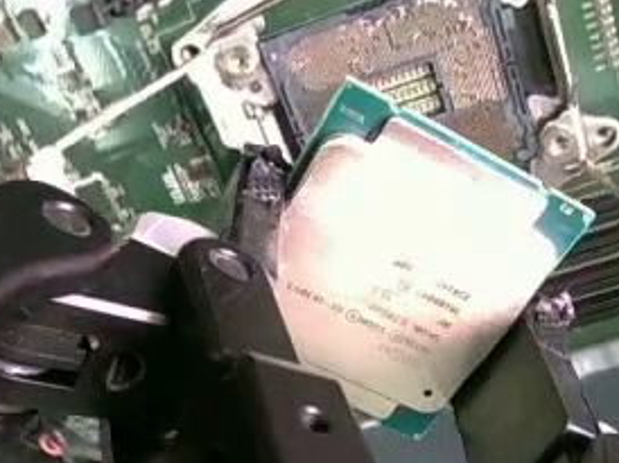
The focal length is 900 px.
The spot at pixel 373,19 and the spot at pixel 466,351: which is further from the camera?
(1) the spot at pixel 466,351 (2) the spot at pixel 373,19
(2)
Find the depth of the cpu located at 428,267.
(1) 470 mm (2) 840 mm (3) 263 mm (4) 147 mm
(4)
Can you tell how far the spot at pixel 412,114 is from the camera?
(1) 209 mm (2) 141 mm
(2)
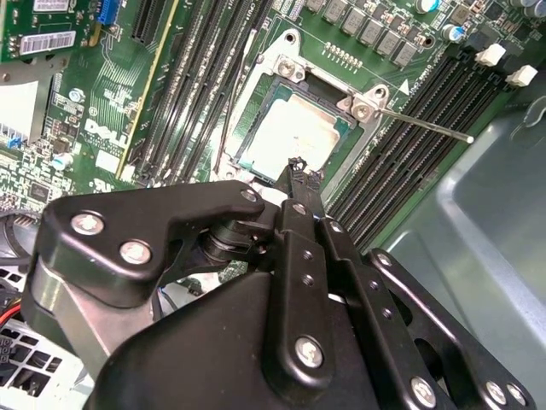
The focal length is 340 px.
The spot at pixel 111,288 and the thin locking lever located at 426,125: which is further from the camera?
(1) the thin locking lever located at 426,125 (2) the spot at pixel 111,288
(1)
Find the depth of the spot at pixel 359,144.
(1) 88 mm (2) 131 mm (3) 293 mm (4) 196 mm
(4)
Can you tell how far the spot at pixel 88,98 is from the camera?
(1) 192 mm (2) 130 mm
(1)
